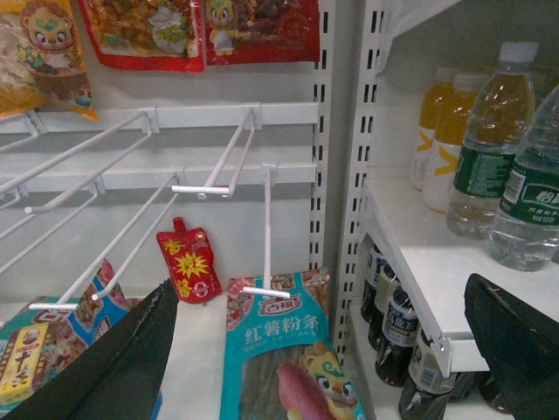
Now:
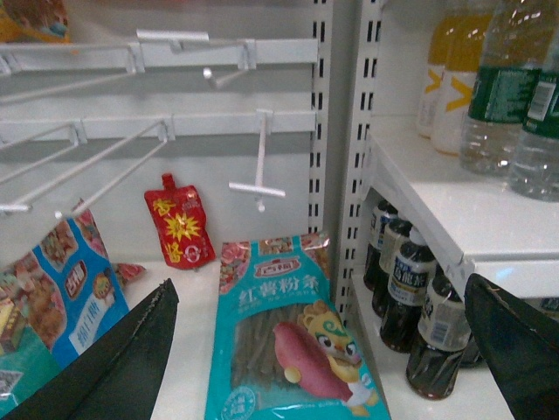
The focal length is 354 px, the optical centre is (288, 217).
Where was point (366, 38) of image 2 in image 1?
[363, 99]
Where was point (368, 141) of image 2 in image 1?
[364, 189]
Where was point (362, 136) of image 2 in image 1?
[359, 184]
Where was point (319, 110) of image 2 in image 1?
[319, 161]
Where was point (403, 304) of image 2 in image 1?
[395, 345]
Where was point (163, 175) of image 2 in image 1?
[174, 219]
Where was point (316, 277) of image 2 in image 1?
[316, 317]
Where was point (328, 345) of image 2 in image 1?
[327, 386]
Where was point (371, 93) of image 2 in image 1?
[368, 146]
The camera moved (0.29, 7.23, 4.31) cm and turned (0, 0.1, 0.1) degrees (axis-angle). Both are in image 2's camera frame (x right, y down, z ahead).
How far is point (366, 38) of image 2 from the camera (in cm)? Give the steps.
Match in image 1: (363, 99)
Lens distortion: small
Without the rotation = (363, 99) rotated by (0, -0.1, -0.1) degrees = (362, 99)
Parallax in y = 99 - 38 = 61 px
Pixels from centre = 99 - 217 = -118 px
Depth = (focal length · move down - pixels from centre · move ahead) / parallax = (354 · 7.23 - (-118) · 4.31) / 61 = (2559.42 - (-508.58)) / 61 = 3068 / 61 = 50.3 cm
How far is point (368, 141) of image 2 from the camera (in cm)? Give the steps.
Match in image 1: (364, 189)
Lens distortion: small
Without the rotation = (364, 189) rotated by (0, -0.1, -0.1) degrees = (363, 189)
Parallax in y = 189 - 141 = 48 px
Pixels from centre = 189 - 217 = -28 px
Depth = (focal length · move down - pixels from centre · move ahead) / parallax = (354 · 7.23 - (-28) · 4.31) / 48 = (2559.42 - (-120.68)) / 48 = 2680.1 / 48 = 55.8 cm
